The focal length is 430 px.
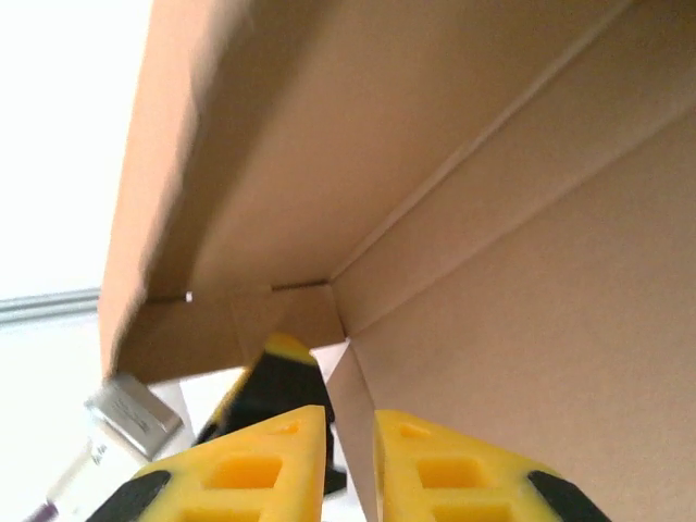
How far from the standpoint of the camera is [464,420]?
10.36 inches

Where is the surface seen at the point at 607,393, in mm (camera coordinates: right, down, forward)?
(123, 61, 202)

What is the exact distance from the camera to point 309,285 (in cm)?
32.5

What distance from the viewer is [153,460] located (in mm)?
210

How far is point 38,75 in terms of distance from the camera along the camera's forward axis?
16.54 inches

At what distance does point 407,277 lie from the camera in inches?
11.10

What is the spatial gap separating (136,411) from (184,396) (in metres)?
0.52

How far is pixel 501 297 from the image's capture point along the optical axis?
9.47 inches

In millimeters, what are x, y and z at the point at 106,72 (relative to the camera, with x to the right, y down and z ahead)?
(-255, -203, 448)

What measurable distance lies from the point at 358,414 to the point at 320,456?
9.95 inches

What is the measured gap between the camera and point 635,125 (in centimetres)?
16.2

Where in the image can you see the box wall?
(491, 219)

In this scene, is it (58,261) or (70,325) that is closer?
(58,261)

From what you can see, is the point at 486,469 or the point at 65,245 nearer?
the point at 486,469

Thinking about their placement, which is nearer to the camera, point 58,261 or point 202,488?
point 202,488

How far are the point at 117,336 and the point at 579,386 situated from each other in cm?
21.8

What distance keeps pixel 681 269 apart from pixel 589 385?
0.233 feet

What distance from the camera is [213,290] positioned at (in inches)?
10.56
